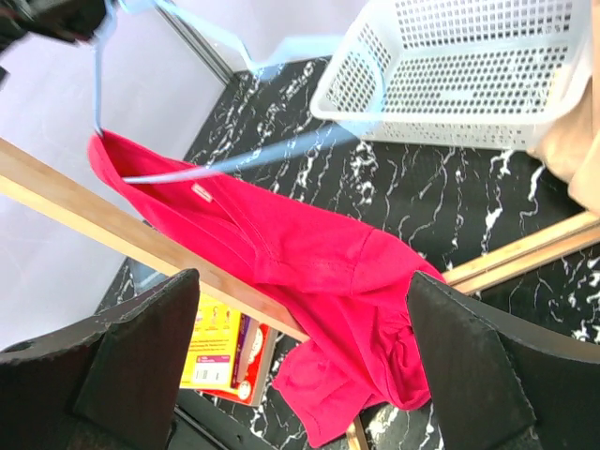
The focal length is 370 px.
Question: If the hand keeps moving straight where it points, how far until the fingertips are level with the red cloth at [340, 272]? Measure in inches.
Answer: 5.8

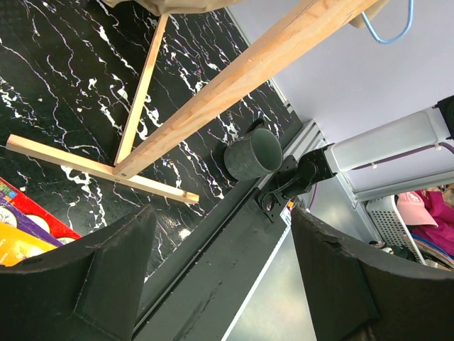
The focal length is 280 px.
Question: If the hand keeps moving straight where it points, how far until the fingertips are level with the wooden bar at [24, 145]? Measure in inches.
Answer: 6.1

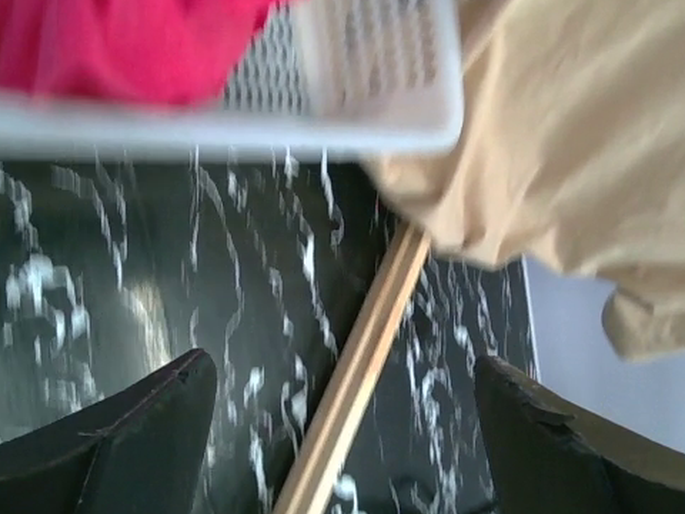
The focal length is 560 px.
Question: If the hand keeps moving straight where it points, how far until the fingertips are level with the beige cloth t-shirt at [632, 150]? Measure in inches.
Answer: 11.2

